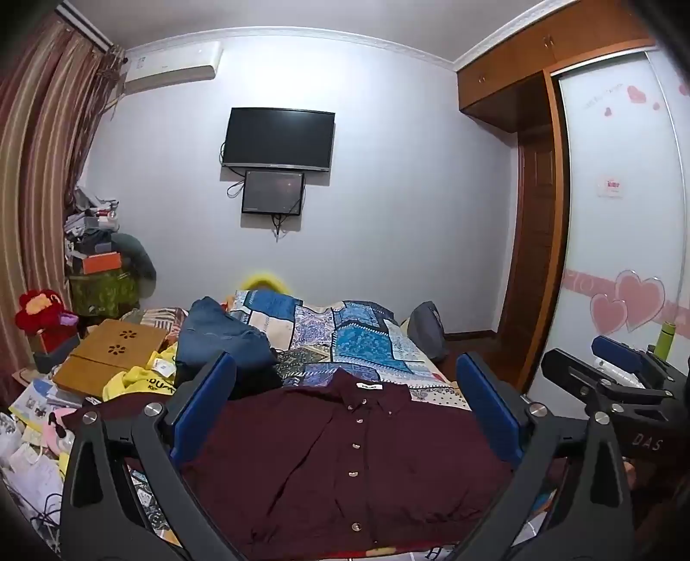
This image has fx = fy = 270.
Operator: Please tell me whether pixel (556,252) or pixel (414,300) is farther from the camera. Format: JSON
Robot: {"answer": "pixel (414,300)"}
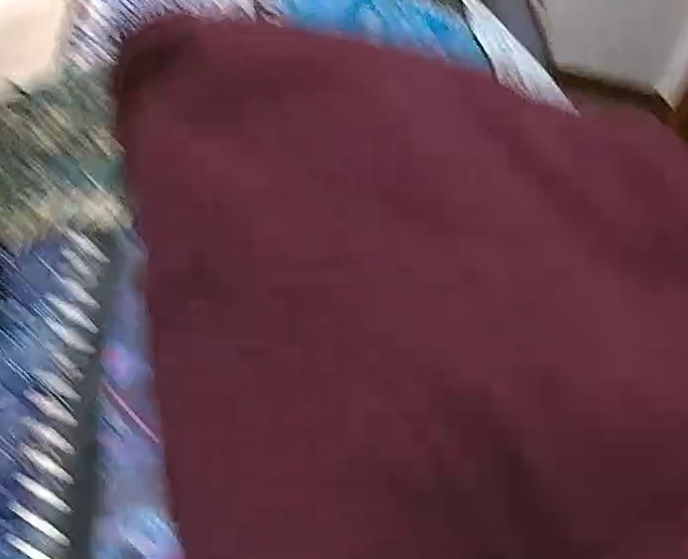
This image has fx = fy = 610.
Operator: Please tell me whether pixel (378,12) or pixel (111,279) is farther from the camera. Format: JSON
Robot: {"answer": "pixel (378,12)"}
